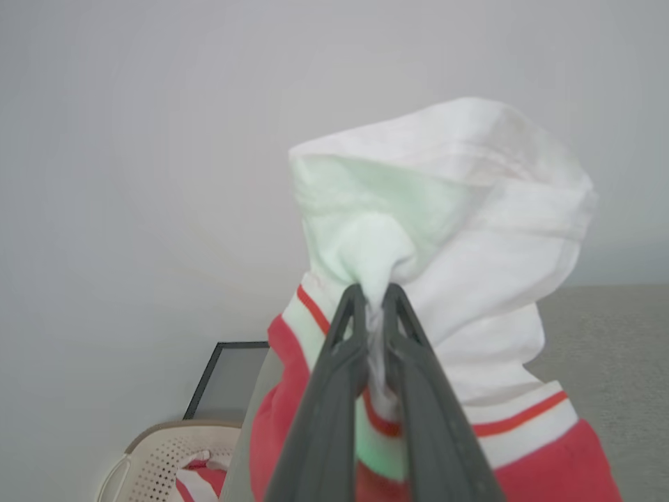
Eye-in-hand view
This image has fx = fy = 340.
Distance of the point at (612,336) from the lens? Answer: 357 mm.
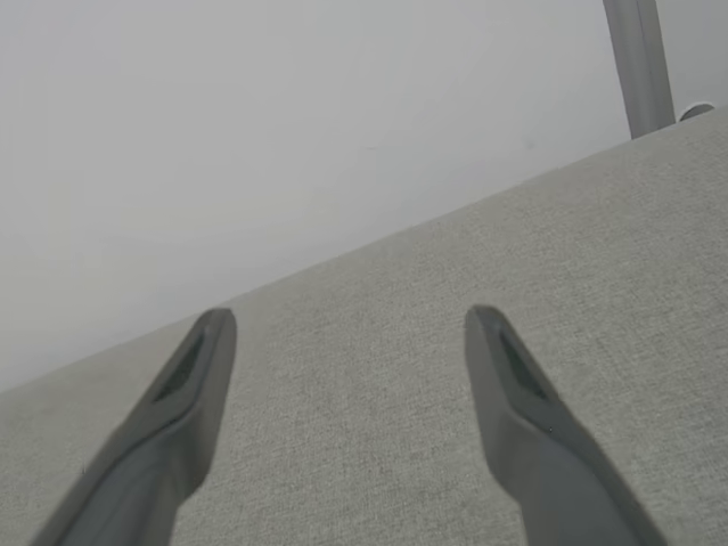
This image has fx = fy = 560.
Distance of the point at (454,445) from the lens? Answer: 256 mm.
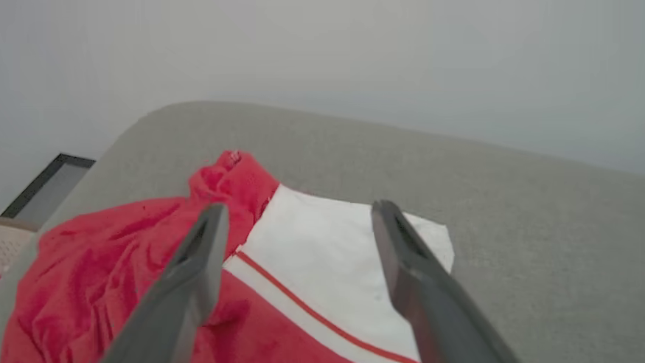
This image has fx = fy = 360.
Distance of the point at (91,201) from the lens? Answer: 285 mm.
